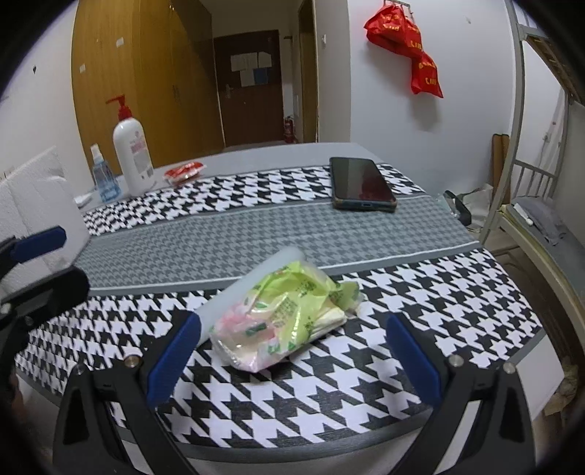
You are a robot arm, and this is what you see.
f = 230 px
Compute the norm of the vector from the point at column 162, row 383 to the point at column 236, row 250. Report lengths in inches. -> Approximately 5.8 inches
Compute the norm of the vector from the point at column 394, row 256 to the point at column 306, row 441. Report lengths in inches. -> Approximately 6.3 inches
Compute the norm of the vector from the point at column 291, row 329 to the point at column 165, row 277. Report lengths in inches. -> Approximately 5.3 inches
